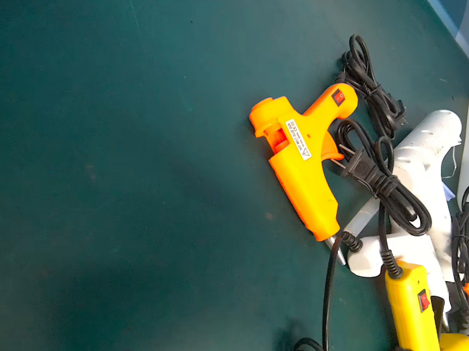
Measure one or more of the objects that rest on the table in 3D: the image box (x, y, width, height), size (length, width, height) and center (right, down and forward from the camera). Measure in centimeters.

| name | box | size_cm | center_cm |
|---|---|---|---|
| orange glue gun | [250, 83, 108, 158] | [9.5, 9.0, 2.3] | [6.4, -0.8, 19.0] |

